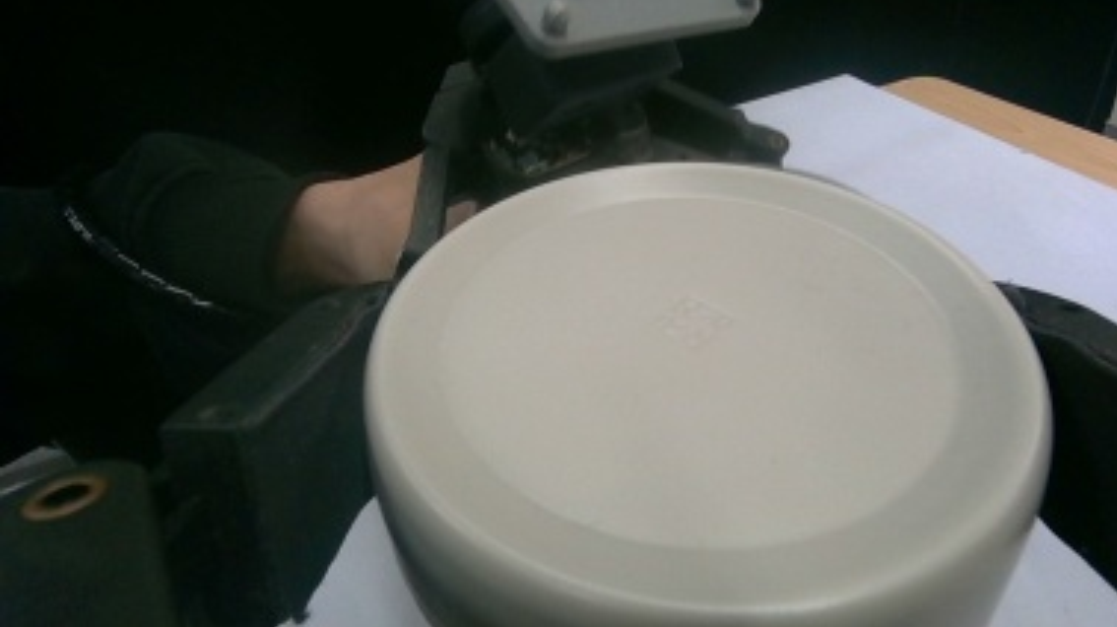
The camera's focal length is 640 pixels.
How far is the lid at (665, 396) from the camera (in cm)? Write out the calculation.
Actual size: about 7.2 cm
Edge pixels: (364, 396), (1047, 396)
Size in the image = 1047 - 364 = 683 px
Distance from the camera = focal length * actual size / size in the image = 640 * 7.2 / 683 = 6.7 cm
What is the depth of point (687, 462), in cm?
6.2
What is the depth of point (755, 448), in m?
0.06
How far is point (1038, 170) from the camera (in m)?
0.44
